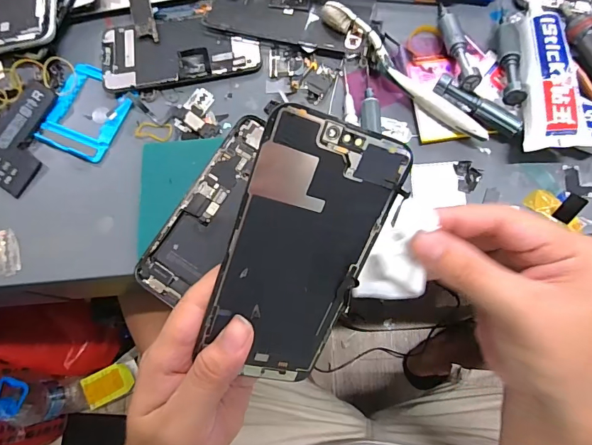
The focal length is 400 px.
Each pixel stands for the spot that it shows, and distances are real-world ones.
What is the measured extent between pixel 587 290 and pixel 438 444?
0.352 meters

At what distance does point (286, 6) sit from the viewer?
14.95 inches

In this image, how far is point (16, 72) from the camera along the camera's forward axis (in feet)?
1.229

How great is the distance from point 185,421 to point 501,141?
30.8 cm

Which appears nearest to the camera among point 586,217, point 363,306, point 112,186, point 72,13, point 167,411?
point 167,411

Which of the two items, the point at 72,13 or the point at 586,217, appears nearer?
the point at 586,217

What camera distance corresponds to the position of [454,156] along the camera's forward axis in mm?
326

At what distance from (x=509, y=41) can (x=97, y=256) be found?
1.253ft

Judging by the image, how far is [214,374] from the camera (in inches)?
8.06

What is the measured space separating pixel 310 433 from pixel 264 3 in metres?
0.479

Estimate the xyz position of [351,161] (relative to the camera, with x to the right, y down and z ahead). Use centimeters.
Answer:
(2.6, -2.8, 19.2)

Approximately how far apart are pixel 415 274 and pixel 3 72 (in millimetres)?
408

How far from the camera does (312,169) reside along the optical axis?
191mm

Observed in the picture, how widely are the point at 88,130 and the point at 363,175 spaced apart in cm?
28.4

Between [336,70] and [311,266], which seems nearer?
[311,266]

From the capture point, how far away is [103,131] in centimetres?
36.3

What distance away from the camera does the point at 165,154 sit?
1.103ft

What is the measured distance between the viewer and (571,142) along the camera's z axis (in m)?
0.296

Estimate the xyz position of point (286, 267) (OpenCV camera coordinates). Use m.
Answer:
(-0.005, 0.025, 0.214)

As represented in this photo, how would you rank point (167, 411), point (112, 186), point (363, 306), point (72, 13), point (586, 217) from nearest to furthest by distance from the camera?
point (167, 411) → point (586, 217) → point (112, 186) → point (72, 13) → point (363, 306)

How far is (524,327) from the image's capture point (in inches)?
7.65

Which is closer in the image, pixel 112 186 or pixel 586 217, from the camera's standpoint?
pixel 586 217

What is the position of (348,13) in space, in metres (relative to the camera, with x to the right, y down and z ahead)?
(0.045, -0.178, 0.356)
